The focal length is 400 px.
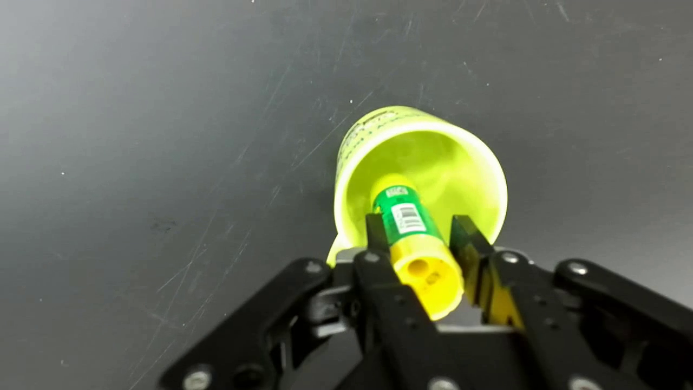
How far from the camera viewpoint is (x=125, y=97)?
0.884 ft

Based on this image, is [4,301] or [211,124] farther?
[4,301]

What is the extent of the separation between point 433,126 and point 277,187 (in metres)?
0.146

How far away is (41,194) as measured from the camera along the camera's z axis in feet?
0.949

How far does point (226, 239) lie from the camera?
306mm

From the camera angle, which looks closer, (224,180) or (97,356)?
(224,180)

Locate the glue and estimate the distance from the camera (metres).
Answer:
[403, 208], 0.176 metres

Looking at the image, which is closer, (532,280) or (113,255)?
(532,280)

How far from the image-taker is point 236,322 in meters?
0.096

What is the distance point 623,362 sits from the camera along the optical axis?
0.358 feet

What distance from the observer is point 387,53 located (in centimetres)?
26.7

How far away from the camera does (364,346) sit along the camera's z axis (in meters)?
0.113

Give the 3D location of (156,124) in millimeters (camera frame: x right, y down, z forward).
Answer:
(-133, -50, 276)

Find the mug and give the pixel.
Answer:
[476, 163]

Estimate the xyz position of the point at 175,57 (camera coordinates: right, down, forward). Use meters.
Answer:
(-0.115, -0.092, 0.263)

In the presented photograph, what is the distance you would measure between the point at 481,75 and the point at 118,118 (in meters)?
0.251

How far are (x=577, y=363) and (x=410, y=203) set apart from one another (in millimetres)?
109

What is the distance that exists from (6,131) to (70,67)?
0.219 feet

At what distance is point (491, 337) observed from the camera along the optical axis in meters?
0.095
